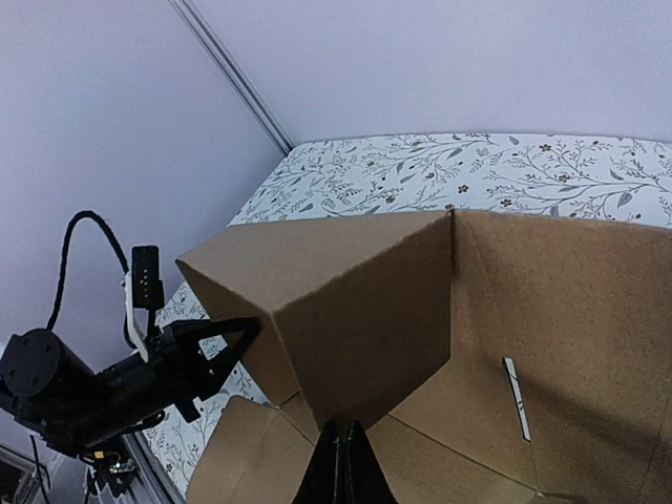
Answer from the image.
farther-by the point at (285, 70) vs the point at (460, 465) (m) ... 0.431
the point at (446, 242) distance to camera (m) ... 0.135
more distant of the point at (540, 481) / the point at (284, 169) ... point at (284, 169)
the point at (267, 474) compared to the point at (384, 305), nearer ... point at (384, 305)
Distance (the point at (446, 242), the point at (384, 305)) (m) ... 0.037
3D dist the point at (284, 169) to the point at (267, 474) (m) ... 0.658
